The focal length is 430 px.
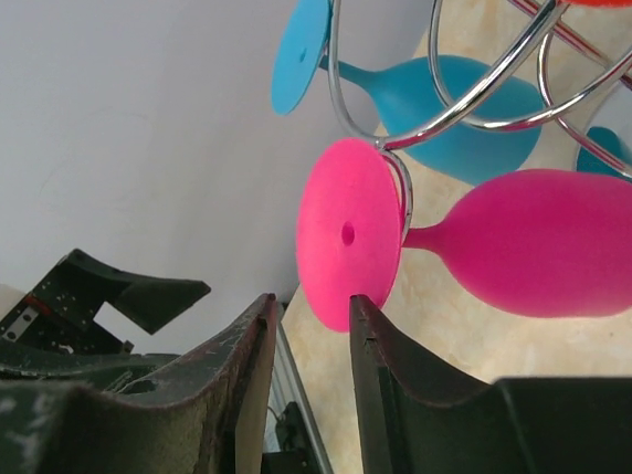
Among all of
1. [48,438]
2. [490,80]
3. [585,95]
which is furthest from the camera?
[585,95]

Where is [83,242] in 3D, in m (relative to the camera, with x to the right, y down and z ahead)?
(-0.342, 0.008, 0.640)

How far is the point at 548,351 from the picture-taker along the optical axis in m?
0.33

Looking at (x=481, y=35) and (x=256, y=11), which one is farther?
(x=256, y=11)

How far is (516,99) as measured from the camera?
0.905 feet

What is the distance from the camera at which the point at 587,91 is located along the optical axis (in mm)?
174

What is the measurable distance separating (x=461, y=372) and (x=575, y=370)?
0.964 ft

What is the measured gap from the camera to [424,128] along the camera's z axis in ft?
0.48

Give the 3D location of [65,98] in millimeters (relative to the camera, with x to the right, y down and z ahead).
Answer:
(-304, -168, 527)

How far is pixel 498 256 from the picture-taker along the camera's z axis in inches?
7.06

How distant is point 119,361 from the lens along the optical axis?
287 millimetres

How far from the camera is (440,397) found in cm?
6.3

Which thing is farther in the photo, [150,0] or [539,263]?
[150,0]

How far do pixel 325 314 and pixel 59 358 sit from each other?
21.1cm

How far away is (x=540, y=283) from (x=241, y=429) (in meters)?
0.15

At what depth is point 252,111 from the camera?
605mm

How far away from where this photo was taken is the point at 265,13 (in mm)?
539

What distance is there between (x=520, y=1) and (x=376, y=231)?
117 mm

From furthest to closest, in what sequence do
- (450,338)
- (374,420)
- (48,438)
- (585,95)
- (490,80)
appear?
(450,338) → (585,95) → (490,80) → (374,420) → (48,438)

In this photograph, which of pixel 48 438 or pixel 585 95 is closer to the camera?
pixel 48 438

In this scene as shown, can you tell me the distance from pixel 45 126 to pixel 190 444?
603 millimetres

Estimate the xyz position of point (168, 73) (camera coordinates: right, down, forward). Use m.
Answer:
(-0.185, -0.206, 0.546)

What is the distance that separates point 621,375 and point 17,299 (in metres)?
0.44
